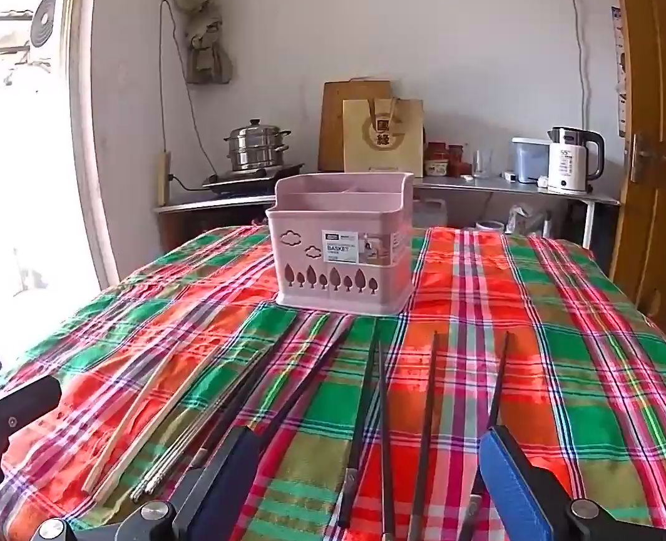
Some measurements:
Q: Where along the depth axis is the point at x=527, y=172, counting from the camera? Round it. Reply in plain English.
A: Measured from the camera, the point at x=527, y=172 is 137 cm away.
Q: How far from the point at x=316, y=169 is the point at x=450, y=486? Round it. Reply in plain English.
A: Measured in 3D, the distance from the point at x=450, y=486 to the point at x=316, y=169 is 175 cm.
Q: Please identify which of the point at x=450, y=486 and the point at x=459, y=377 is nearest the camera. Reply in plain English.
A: Between the point at x=450, y=486 and the point at x=459, y=377, the one closer to the camera is the point at x=450, y=486.
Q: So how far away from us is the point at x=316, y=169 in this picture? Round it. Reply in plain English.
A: Relative to the camera, the point at x=316, y=169 sits at a depth of 182 cm.
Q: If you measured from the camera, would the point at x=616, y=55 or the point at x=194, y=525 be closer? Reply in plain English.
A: In this photo, of the point at x=616, y=55 and the point at x=194, y=525, the one closer to the camera is the point at x=194, y=525.
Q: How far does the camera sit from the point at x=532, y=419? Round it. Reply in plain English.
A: The z-distance from the camera to the point at x=532, y=419 is 23 cm.
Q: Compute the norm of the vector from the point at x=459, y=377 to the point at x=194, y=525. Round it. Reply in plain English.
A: The distance of the point at x=459, y=377 from the point at x=194, y=525 is about 26 cm.
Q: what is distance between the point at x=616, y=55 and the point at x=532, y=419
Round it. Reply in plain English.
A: Between the point at x=616, y=55 and the point at x=532, y=419, the distance is 190 cm.
